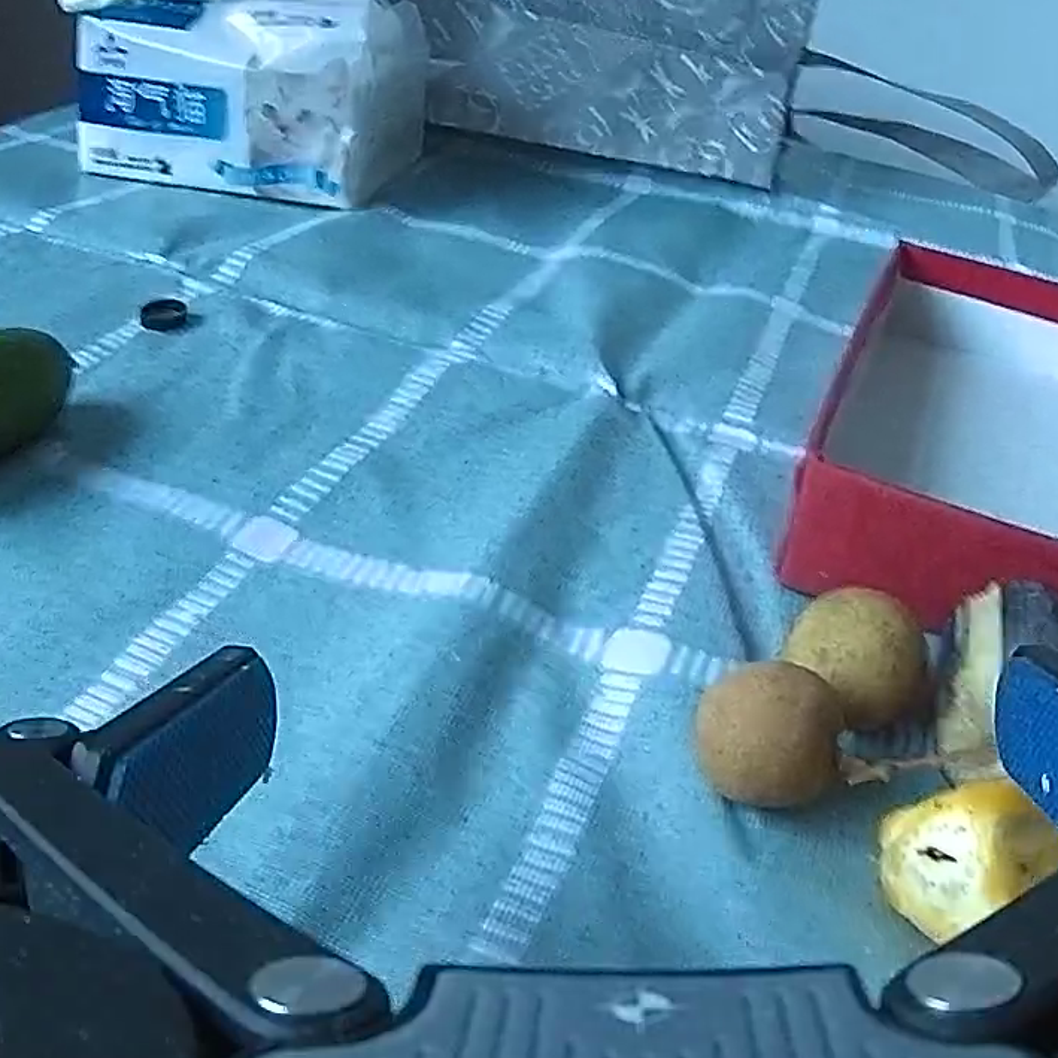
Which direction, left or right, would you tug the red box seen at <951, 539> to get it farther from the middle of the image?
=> right
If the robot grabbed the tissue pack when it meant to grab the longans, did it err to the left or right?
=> left
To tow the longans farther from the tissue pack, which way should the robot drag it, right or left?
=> right
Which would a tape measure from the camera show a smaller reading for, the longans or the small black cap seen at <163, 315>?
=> the longans
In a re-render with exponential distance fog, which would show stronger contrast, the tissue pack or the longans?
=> the longans
